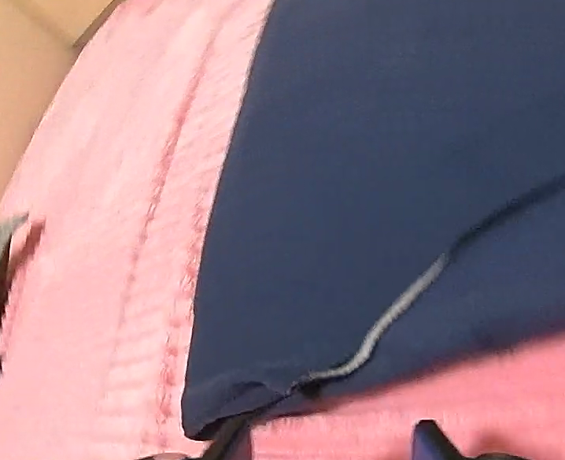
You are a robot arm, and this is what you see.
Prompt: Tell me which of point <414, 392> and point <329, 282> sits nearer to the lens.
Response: point <414, 392>

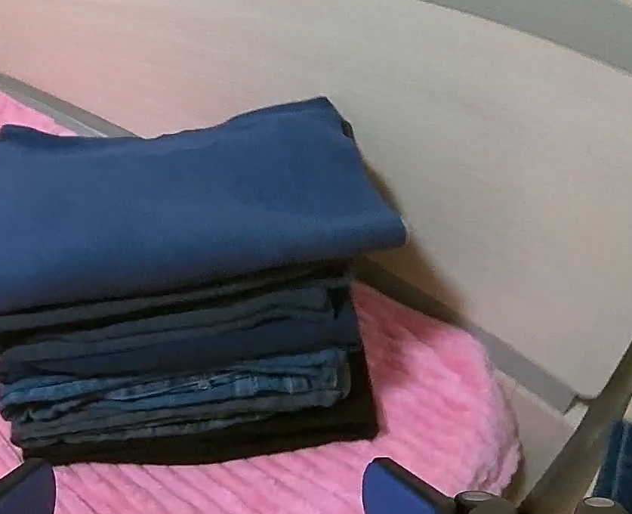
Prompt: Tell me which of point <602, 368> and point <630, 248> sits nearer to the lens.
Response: point <630, 248>

